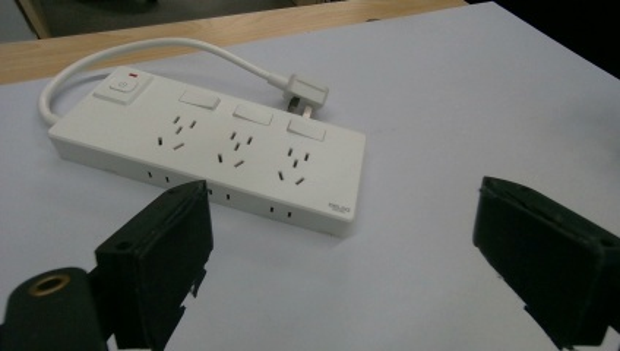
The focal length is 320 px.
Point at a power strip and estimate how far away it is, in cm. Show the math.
Position in the image: (212, 157)
Edge pixels: (75, 106), (359, 188)
Size in pixels = √((359 - 75)² + (188 - 106)²) = 296 px
Actual size ≈ 21.3 cm
Distance from the camera = focal length × actual size / size in pixels = 320 × 21.3 / 296 = 23.0 cm
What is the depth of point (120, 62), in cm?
33.3
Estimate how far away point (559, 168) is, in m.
0.32
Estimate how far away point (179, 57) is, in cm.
31.9
